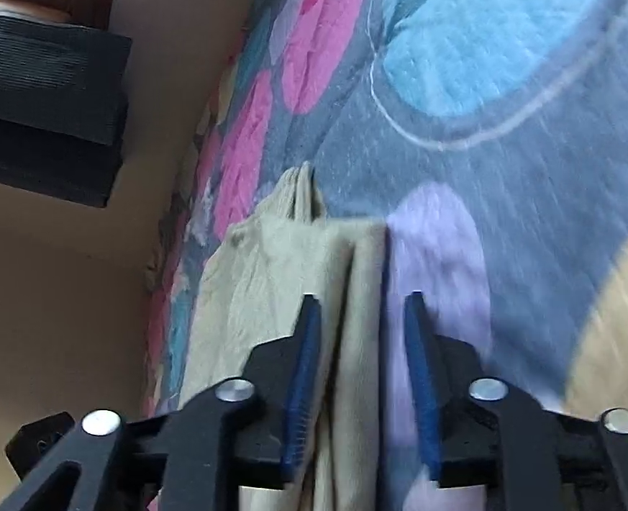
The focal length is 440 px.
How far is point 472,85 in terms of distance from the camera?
113 mm

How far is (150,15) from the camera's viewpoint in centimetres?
54.3

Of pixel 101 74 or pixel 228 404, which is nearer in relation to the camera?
pixel 228 404

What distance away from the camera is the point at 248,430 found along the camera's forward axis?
0.078 metres

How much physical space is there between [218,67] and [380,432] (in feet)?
2.064

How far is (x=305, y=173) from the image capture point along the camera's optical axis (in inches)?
8.65

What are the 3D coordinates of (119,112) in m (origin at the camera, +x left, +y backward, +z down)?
(0.327, -0.655, -0.223)

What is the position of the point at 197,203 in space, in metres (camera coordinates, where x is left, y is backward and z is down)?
(0.157, -0.582, -0.067)

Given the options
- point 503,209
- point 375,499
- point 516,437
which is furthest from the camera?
point 375,499

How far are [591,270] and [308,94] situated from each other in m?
0.211

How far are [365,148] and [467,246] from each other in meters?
0.077

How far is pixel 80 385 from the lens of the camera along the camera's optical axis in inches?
46.07

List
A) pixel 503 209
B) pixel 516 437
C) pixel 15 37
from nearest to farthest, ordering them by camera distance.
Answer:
pixel 516 437 < pixel 503 209 < pixel 15 37

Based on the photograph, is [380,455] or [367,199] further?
[367,199]

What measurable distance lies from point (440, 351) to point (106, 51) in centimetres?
64.7

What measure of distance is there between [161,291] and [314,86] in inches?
28.03

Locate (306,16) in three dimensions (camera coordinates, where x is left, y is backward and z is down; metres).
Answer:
(0.008, -0.281, -0.166)

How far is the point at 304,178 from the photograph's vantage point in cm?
21.8

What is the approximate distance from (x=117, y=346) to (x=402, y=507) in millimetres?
1331

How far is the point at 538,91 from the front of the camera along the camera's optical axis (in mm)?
89

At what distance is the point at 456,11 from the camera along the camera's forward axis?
0.125 meters

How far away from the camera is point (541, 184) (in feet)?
0.283

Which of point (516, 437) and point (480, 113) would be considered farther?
point (480, 113)
